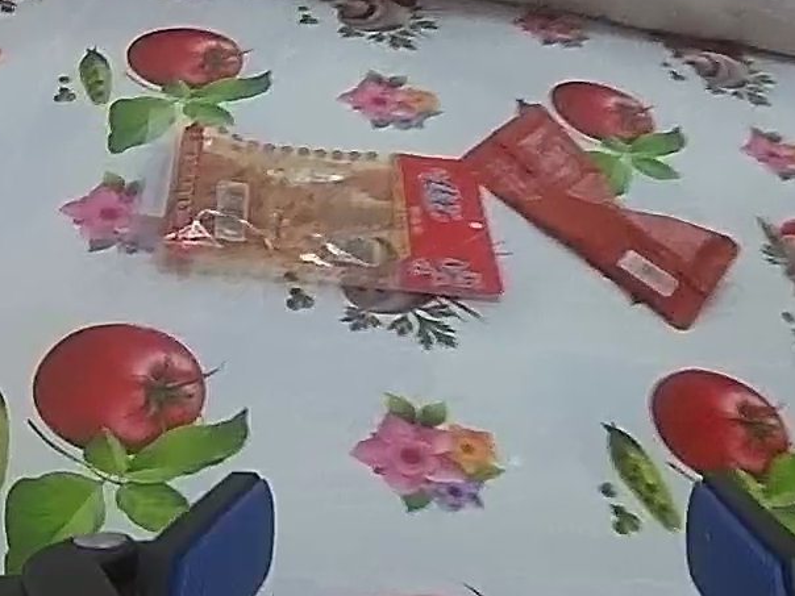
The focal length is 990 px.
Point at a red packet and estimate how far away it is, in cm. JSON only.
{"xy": [602, 215], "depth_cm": 50.1}
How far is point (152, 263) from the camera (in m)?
0.42
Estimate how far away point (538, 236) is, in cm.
50.2
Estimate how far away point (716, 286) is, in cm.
49.2
